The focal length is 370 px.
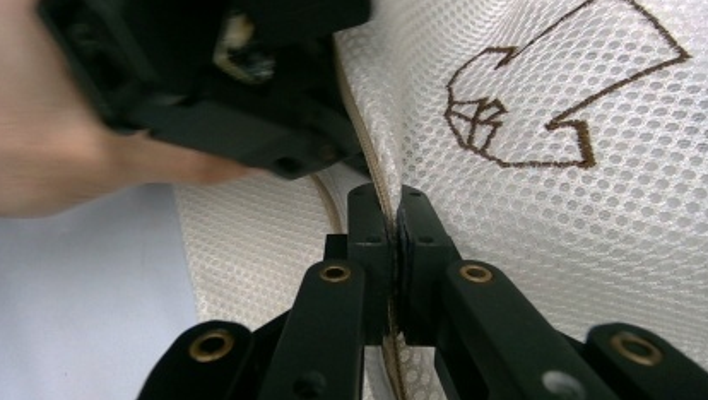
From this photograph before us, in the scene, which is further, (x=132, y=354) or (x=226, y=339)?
(x=132, y=354)

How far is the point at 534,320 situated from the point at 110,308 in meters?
0.191

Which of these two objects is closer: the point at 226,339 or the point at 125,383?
the point at 226,339

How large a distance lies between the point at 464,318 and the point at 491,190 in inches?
4.76

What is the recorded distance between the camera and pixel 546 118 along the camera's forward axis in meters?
0.179

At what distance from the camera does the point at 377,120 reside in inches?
5.01

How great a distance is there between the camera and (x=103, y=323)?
17.5 centimetres

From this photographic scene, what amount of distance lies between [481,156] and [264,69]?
0.117 meters

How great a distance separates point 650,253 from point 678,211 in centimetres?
1.9

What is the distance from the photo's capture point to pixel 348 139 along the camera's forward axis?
13.5 cm

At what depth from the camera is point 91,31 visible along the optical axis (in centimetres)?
7.9

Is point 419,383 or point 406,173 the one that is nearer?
point 419,383

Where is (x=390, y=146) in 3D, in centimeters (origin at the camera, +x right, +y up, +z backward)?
(1.3, 1.8, -12.7)

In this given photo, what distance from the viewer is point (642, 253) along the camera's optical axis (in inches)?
5.81

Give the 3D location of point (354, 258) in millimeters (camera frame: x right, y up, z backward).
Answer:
(0, -13, -82)

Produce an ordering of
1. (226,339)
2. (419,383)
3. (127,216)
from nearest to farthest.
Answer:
(226,339), (419,383), (127,216)

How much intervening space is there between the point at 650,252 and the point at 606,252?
0.015m

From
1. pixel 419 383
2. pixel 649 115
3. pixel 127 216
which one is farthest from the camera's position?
pixel 127 216

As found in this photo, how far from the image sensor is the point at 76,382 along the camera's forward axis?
167 mm

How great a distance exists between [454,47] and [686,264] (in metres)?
0.142

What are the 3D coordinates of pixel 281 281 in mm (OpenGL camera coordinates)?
(-34, -39, -176)

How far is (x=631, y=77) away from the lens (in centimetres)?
17.1

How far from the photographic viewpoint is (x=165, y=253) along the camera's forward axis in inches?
7.25
